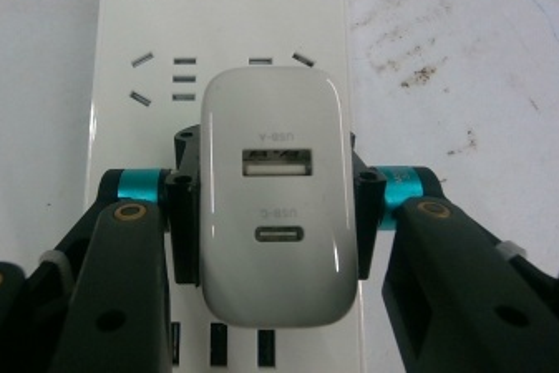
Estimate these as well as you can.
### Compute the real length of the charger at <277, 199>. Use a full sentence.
At full length, the charger at <277, 199> measures close to 2.3 in.

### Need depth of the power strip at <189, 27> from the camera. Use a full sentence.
From the viewpoint of this photo, the power strip at <189, 27> is 4.8 in away.

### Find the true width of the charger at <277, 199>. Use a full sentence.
The real width of the charger at <277, 199> is roughly 1.3 in.

